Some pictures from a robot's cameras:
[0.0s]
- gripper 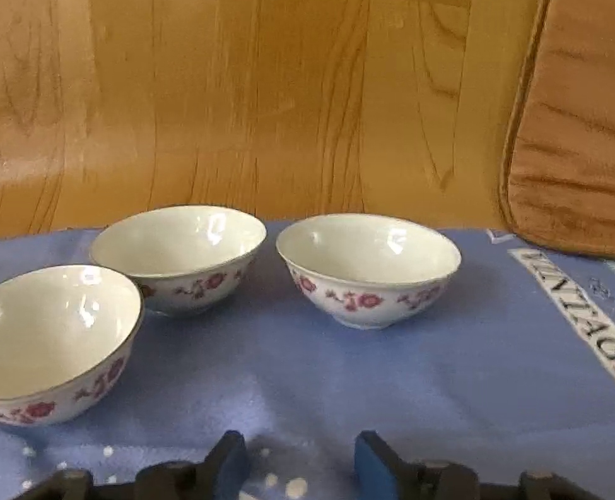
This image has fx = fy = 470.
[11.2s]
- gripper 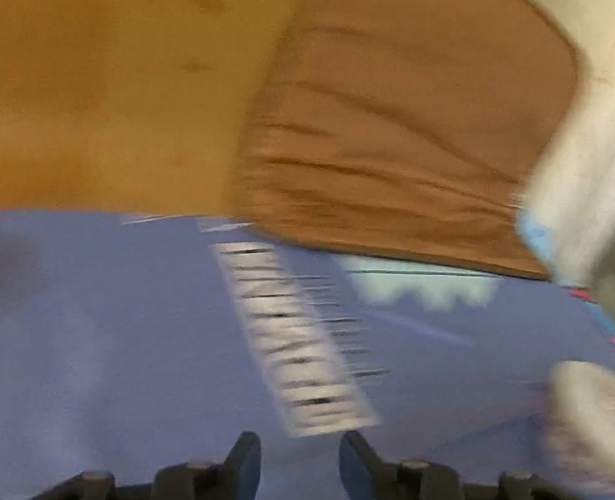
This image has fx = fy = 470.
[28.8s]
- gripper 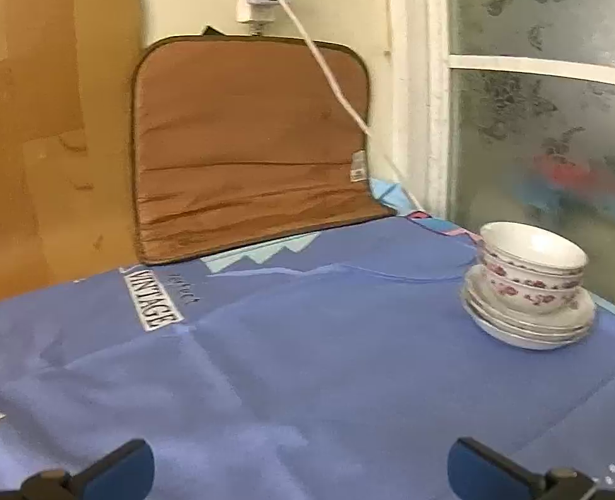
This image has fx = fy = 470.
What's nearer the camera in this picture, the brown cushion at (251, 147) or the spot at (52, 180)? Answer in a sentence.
Looking at the brown cushion at (251, 147) and the spot at (52, 180), what sits nearer the lens is the spot at (52, 180).
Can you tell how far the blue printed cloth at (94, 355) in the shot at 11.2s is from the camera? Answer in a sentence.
The blue printed cloth at (94, 355) in the shot at 11.2s appears at a camera distance of 20.9 centimetres.
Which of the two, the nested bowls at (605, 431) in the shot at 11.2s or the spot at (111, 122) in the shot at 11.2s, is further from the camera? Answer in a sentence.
Comparing how far the nested bowls at (605, 431) in the shot at 11.2s and the spot at (111, 122) in the shot at 11.2s are from the camera, the farther is the spot at (111, 122) in the shot at 11.2s.
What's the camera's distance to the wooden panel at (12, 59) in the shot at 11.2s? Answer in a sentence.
Along the camera's viewing axis, the wooden panel at (12, 59) in the shot at 11.2s is 29.6 centimetres out.
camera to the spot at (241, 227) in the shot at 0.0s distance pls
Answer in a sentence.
The picture puts the spot at (241, 227) in the shot at 0.0s at a depth of 26.7 centimetres.
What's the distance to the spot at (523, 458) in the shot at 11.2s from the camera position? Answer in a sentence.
From the look of it, the spot at (523, 458) in the shot at 11.2s is 22.8 centimetres from the camera.
